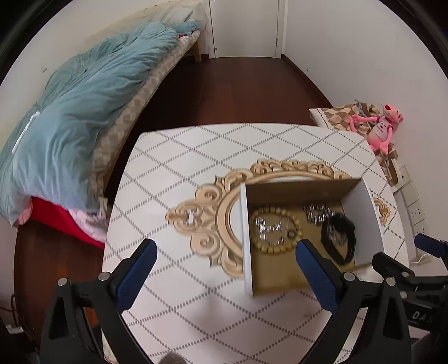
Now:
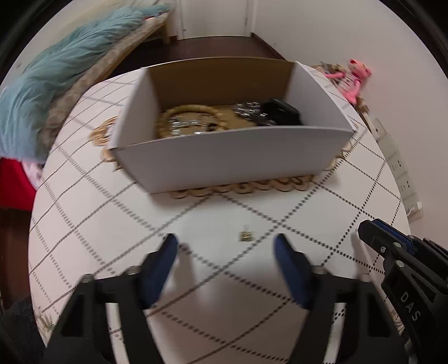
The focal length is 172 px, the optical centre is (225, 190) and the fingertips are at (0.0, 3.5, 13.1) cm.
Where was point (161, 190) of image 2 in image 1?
[261, 293]
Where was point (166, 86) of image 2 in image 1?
[258, 195]
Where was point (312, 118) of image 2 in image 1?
[362, 233]
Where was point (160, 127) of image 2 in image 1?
[250, 231]
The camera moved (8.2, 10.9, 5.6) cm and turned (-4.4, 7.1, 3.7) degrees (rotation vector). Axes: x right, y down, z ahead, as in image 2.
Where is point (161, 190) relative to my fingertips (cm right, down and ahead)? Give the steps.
In image 1: (261, 293)
Lens distortion: too large to triangulate
Depth ~ 14.7 cm
Right of the camera ~ -5.7 cm
Down from the camera ~ 0.0 cm
Offset = (right, down, depth) - fingertips = (-5.7, 0.0, 14.7) - (0.0, 3.5, 13.1) = (-5.7, -3.5, 1.6) cm
Is that point where the fingertips would close? no
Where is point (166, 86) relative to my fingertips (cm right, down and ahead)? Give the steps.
In image 1: (258, 195)
Lens distortion: too large to triangulate
Depth ~ 16.4 cm
Right of the camera ~ -6.8 cm
Down from the camera ~ -12.0 cm
Offset = (right, down, depth) - fingertips = (-6.8, -12.0, 16.4) - (0.0, 3.5, 13.1) = (-6.8, -15.5, 3.3) cm
Is that point where the fingertips would close? no
